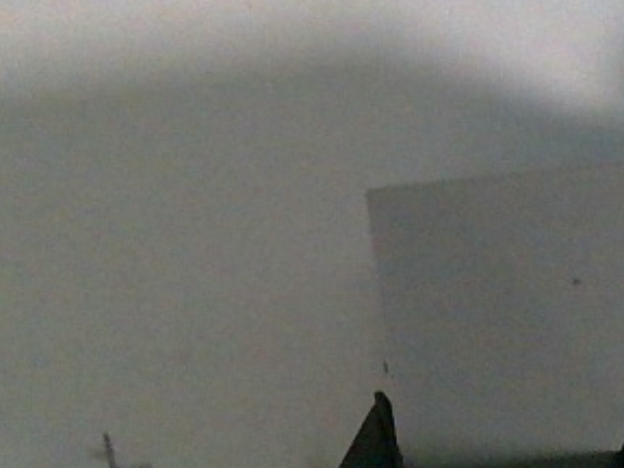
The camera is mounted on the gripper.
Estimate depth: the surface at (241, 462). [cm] ~18.0 centimeters.
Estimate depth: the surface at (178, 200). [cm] ~19.1 centimeters.
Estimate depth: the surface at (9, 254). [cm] ~19.1 centimeters.
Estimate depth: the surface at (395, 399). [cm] ~8.9 centimeters.
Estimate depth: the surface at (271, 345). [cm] ~18.4 centimeters.
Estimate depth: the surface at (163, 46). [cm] ~19.7 centimeters.
